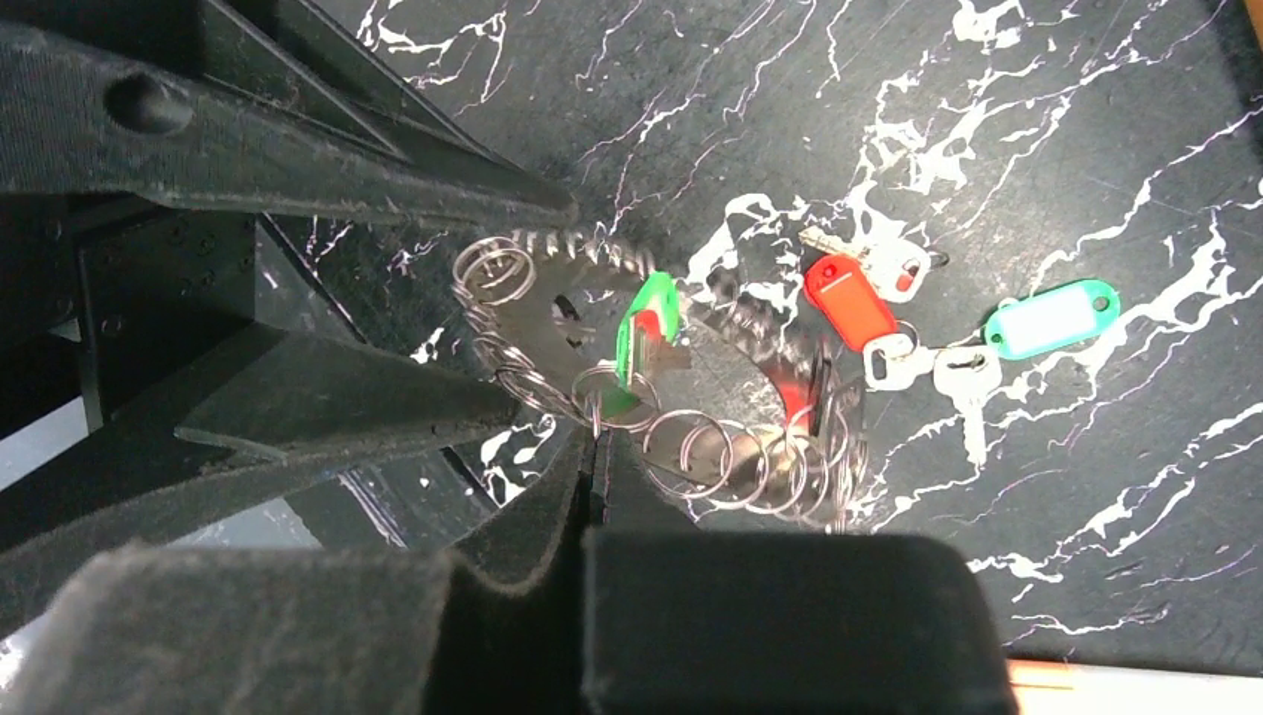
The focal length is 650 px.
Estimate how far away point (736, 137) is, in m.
0.279
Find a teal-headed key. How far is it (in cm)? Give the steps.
Position in the image: (1064, 316)
Edge pixels: (1043, 293), (1060, 346)
Size in pixels = sqrt((1060 - 1043)**2 + (346 - 293)**2) = 56 px
Real size ~ 2.2 cm
Distance from the camera = focal length * real size / size in pixels = 650 * 2.2 / 56 = 25.5 cm
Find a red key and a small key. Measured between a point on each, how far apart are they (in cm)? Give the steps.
Red key: pixel (839, 291), depth ~ 27.1 cm
Small key: pixel (967, 365), depth ~ 26.7 cm
Offset across the image ~ 6.1 cm
Depth offset = 27.1 - 26.7 = 0.4 cm
Total distance = sqrt(offset across the image**2 + depth offset**2) = sqrt(6.1**2 + 0.4**2) = 6.1 cm
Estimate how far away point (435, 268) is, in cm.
34.0
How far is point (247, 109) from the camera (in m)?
0.098
